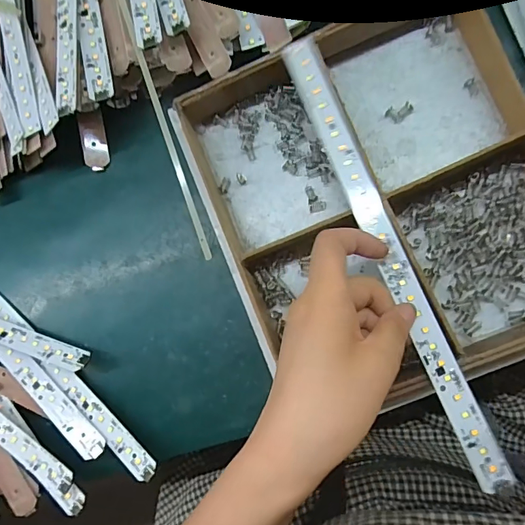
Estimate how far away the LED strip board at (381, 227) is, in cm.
25.7
